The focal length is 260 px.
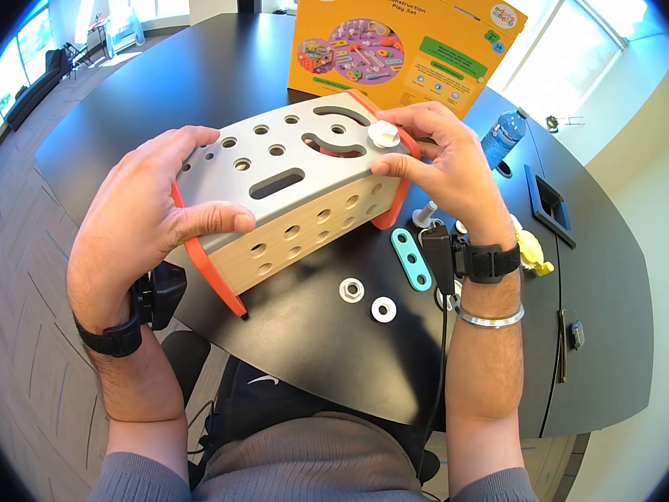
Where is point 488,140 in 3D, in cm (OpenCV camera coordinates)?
(33.0, -24.0, 44.6)

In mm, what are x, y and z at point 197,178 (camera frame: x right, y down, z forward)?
(-120, -63, 196)

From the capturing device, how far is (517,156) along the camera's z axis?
1.972 feet

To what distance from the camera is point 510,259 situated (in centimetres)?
19.3

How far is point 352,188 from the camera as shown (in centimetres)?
24.3

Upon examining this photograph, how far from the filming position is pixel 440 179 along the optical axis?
0.20 meters

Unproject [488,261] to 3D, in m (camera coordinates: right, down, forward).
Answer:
(0.137, 0.009, 0.199)

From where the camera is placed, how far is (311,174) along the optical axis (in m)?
0.21

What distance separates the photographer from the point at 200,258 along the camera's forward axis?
0.17 metres

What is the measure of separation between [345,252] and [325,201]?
7.51 inches

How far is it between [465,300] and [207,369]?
99.8 centimetres

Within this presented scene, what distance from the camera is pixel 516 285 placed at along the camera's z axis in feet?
0.66

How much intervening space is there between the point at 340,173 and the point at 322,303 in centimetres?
17.5

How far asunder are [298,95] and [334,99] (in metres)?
0.30

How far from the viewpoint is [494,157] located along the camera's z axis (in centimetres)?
46.0

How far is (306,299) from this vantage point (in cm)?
33.0

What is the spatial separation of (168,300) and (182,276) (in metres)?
0.03

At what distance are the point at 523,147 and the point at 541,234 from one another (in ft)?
1.21
